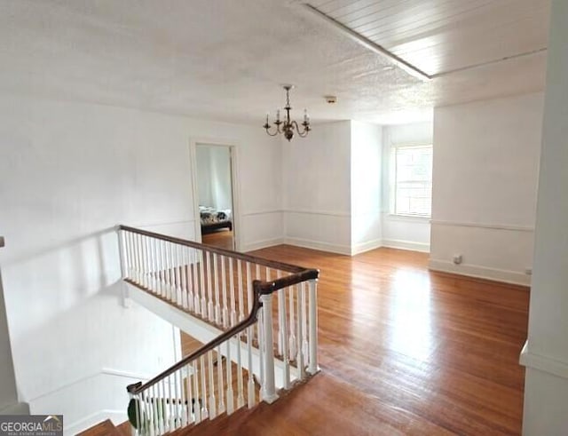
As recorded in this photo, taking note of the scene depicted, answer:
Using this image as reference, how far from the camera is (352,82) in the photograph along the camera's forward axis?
11.4 ft

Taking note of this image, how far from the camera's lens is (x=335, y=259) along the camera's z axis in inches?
233

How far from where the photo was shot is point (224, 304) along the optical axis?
3318mm

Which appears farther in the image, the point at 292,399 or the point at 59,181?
the point at 59,181

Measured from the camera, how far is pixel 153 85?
3521mm

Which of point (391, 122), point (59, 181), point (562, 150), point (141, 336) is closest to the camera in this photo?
point (562, 150)

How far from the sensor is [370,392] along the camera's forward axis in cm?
231

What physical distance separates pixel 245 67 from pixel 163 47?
75 centimetres

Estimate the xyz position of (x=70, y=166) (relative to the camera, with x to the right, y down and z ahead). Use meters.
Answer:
(-2.75, -0.66, 4.26)

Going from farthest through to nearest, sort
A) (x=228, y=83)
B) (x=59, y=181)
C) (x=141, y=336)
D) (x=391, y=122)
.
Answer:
1. (x=391, y=122)
2. (x=141, y=336)
3. (x=59, y=181)
4. (x=228, y=83)

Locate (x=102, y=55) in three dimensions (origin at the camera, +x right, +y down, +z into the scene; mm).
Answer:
(-1438, -1287, 2623)

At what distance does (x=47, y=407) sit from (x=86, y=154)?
3284 mm

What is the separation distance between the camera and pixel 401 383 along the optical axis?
94.7 inches

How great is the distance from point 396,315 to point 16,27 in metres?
3.97

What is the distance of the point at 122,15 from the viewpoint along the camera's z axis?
200 cm

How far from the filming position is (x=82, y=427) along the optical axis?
15.2ft

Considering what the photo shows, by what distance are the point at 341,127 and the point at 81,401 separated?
231 inches

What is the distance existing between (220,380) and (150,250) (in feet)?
8.25

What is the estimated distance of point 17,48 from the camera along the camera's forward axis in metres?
2.44

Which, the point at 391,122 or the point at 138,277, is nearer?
the point at 138,277

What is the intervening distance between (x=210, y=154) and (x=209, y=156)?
0.06 m

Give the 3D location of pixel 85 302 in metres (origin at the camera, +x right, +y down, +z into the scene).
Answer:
(-2.67, 1.13, 4.45)

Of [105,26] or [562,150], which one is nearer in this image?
[562,150]
